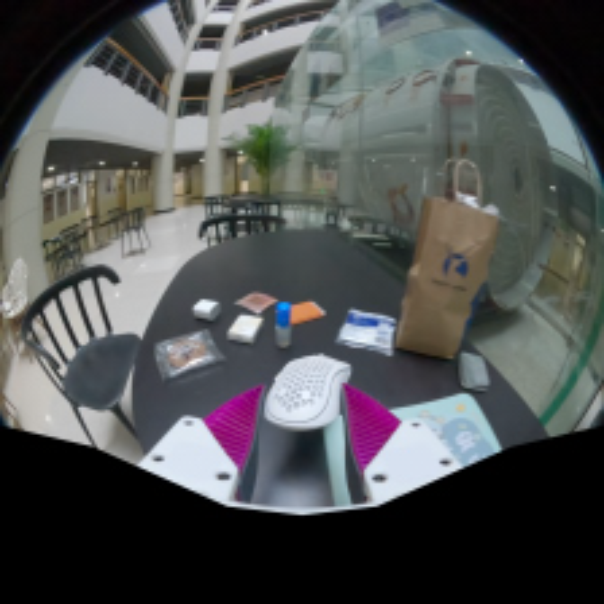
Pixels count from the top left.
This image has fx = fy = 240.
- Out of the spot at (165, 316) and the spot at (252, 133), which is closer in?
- the spot at (165, 316)
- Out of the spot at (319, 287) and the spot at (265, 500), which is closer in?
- the spot at (265, 500)
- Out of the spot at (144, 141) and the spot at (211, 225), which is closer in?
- the spot at (211, 225)
